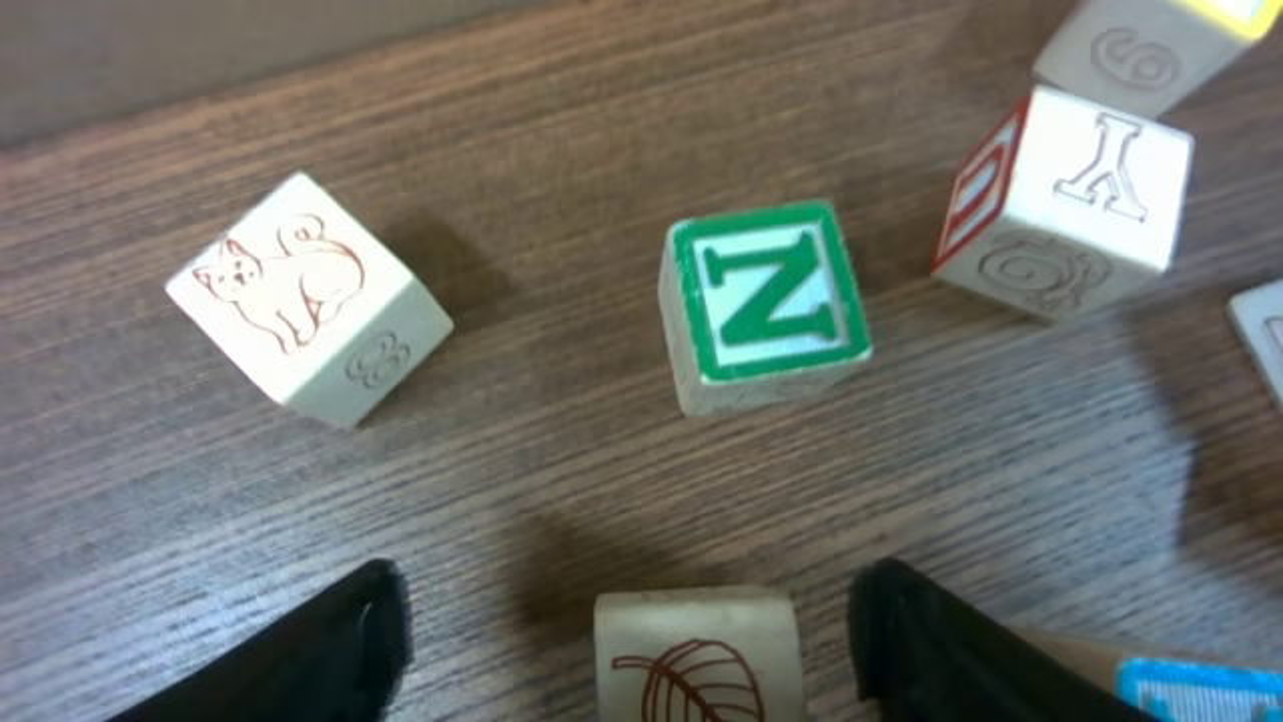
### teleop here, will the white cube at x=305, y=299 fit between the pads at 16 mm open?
no

